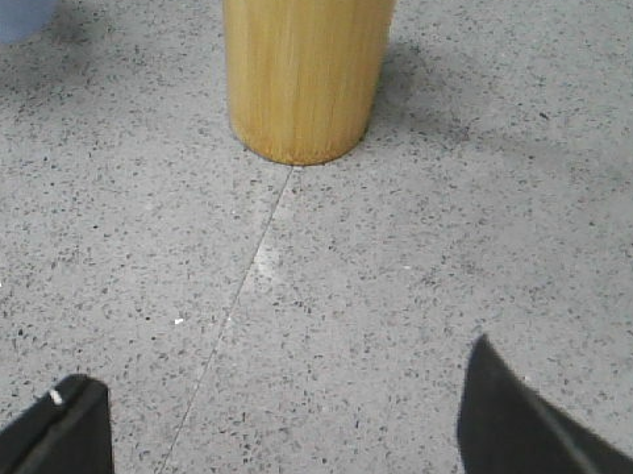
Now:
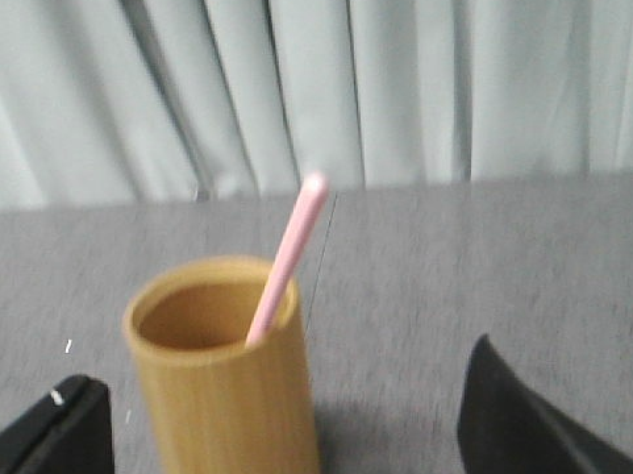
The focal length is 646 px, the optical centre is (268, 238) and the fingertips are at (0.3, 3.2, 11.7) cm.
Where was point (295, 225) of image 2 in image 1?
out of view
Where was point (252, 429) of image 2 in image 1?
[335, 28]
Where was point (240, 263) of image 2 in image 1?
out of view
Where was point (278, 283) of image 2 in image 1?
out of view
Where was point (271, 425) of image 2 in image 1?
[352, 32]
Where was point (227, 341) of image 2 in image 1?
out of view
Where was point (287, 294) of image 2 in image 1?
out of view
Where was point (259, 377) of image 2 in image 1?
out of view
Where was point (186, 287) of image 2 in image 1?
out of view
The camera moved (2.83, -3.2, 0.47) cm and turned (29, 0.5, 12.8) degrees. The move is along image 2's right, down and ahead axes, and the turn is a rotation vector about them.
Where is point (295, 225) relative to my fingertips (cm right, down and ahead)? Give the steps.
Match in image 1: out of view, so can't triangulate
Depth by eye ≈ 22.8 cm
Right of the camera = (x − centre x) × depth / focal length = (295 − 268) × 22.8 / 646 = 1.0 cm
Down from the camera = (y − centre y) × depth / focal length = (225 − 238) × 22.8 / 646 = -0.5 cm
Offset = (right, down, depth) − fingertips = (1.0, -0.5, 22.8) − (0.3, 3.2, 11.7) = (0.7, -3.7, 11.1) cm
Between the fingers? no
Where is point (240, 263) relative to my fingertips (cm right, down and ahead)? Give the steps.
Match in image 1: out of view, so can't triangulate
Depth by eye ≈ 33.4 cm
Right of the camera = (x − centre x) × depth / focal length = (240 − 268) × 33.4 / 646 = -1.4 cm
Down from the camera = (y − centre y) × depth / focal length = (263 − 238) × 33.4 / 646 = 1.3 cm
Offset = (right, down, depth) − fingertips = (-1.4, 1.3, 33.4) − (0.3, 3.2, 11.7) = (-1.7, -1.9, 21.7) cm
Between the fingers? no
